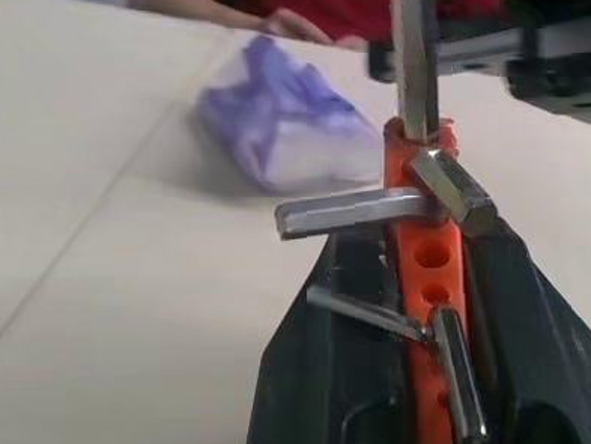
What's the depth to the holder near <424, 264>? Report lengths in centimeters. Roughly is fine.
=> about 8 centimeters
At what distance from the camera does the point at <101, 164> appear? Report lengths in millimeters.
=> about 377 millimeters
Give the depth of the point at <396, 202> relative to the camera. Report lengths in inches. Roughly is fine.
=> about 3 inches
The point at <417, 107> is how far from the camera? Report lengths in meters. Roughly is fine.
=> about 0.08 meters
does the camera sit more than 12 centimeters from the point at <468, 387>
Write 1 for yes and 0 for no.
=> 0
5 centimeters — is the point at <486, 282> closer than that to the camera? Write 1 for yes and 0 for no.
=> 0
